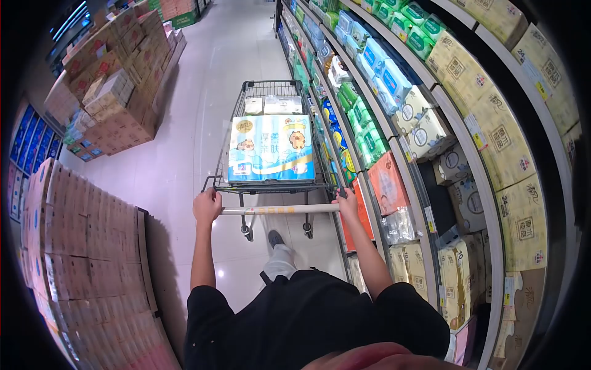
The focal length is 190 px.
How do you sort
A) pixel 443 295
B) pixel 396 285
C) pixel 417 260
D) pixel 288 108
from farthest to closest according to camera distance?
pixel 288 108
pixel 417 260
pixel 443 295
pixel 396 285

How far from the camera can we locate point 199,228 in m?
0.506

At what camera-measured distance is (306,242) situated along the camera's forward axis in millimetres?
1447

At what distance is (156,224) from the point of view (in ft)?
4.301

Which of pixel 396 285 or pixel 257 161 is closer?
pixel 396 285

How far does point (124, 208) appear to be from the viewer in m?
1.004

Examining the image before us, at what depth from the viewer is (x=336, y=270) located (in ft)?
4.221

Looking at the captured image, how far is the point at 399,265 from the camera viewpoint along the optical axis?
2.313ft

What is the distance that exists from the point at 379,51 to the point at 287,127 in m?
0.532

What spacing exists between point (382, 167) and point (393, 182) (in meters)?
0.100

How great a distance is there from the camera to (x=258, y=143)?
77.8 centimetres

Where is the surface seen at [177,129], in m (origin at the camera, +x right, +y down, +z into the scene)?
(-1.227, -0.544, 1.598)

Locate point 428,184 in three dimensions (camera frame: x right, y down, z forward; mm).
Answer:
(505, 7, 604)

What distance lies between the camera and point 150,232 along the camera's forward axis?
123.9cm

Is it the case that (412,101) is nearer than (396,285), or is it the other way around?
(396,285)

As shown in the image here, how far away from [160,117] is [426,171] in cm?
228.9

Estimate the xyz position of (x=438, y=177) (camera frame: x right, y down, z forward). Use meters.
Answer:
(0.540, -0.022, 0.580)

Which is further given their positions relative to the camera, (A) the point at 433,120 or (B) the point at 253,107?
(B) the point at 253,107

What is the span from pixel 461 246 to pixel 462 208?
160 millimetres

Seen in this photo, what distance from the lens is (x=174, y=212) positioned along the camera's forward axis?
1.366 metres

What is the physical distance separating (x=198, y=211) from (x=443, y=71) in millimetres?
838

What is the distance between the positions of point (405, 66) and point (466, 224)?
654 millimetres

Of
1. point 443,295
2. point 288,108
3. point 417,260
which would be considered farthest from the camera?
point 288,108
